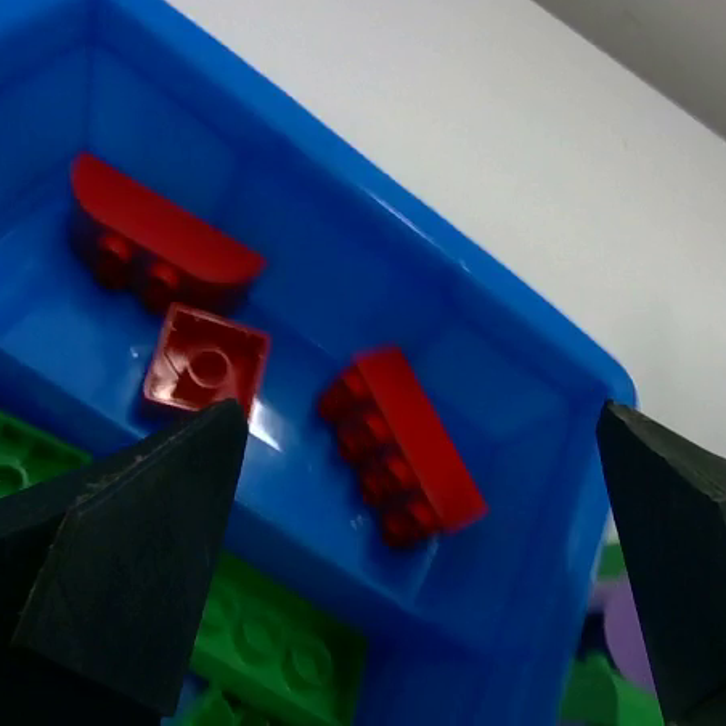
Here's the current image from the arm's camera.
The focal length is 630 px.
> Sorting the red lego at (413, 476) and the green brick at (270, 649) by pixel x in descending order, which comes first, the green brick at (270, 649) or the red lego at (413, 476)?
the red lego
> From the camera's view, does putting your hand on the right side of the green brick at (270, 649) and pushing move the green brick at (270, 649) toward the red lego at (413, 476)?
no
